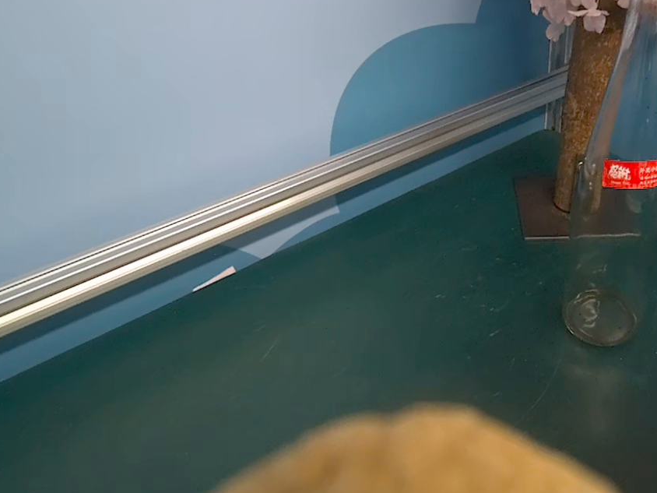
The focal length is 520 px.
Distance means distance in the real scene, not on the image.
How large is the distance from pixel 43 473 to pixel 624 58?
1.694ft

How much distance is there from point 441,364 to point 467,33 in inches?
16.93

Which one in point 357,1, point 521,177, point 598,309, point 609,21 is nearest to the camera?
point 598,309

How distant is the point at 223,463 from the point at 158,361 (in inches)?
5.43

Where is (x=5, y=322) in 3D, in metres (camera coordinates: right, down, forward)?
(-0.254, 0.055, 0.510)

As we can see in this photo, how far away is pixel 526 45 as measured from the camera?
2.407 ft

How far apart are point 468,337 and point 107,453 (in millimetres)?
302

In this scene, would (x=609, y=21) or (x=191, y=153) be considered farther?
(x=191, y=153)

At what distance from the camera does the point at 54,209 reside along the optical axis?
1.785 feet

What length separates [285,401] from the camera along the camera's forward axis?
0.47 meters

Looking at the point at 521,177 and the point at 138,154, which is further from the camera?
the point at 521,177

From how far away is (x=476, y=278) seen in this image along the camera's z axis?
1.790ft

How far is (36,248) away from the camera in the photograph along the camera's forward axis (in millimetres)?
551

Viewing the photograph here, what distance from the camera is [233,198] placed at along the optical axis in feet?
1.93

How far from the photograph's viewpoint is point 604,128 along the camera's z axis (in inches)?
14.05

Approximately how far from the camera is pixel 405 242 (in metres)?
0.62

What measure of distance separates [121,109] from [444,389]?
0.38 m

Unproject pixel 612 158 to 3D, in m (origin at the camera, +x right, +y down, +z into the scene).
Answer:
(0.215, -0.061, 0.357)

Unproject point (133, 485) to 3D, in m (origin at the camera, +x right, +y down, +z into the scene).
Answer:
(-0.134, 0.161, 0.436)

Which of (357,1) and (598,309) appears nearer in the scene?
(598,309)

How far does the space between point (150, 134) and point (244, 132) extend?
8.9cm

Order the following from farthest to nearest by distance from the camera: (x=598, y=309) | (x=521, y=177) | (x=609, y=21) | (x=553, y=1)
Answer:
(x=521, y=177) → (x=553, y=1) → (x=609, y=21) → (x=598, y=309)

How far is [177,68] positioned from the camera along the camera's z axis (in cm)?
53.4
